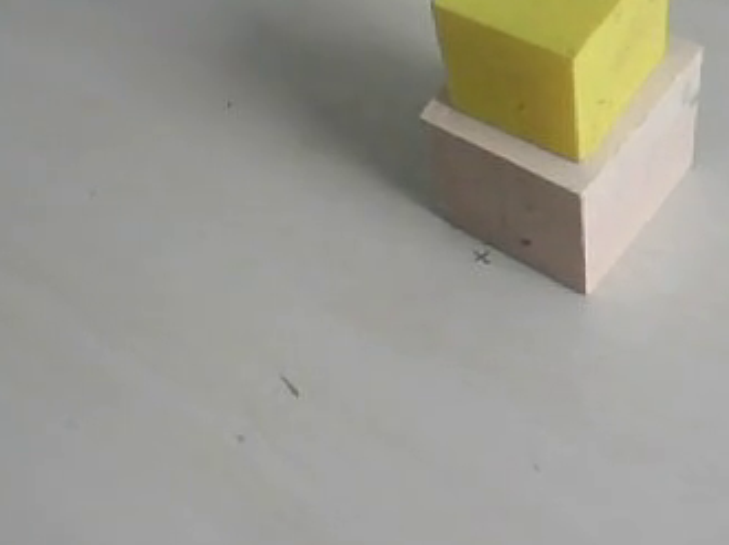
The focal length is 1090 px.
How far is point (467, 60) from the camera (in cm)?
40.4
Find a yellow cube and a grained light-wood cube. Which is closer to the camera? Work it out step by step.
Yellow cube: at (553, 14), depth ≈ 37.3 cm
Grained light-wood cube: at (557, 212), depth ≈ 43.5 cm
Comparison: 37.3 < 43.5
Closer to the camera: yellow cube
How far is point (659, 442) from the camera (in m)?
0.442
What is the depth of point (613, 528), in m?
0.431
